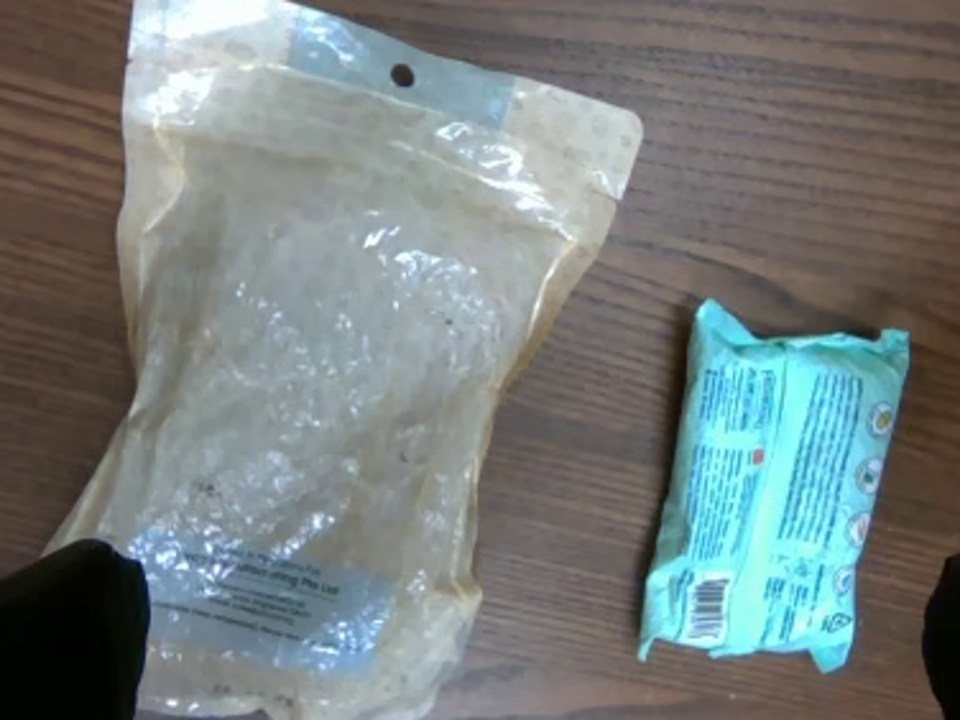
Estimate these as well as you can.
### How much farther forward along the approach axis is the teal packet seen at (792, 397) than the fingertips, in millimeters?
approx. 164 millimeters

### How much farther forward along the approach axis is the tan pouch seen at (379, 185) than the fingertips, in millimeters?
approx. 169 millimeters

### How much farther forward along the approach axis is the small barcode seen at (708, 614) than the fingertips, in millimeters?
approx. 140 millimeters

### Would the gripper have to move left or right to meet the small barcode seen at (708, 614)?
right

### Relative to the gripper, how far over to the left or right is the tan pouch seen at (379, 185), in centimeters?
left by 4.4 centimeters

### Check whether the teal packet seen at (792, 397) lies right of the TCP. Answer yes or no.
yes

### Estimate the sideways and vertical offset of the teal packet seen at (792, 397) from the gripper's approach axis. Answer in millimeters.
right by 90 millimeters, then down by 79 millimeters

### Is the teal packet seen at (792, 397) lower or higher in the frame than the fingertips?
higher

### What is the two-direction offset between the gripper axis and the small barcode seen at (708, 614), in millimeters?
right by 64 millimeters, then down by 153 millimeters

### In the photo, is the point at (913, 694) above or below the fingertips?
below

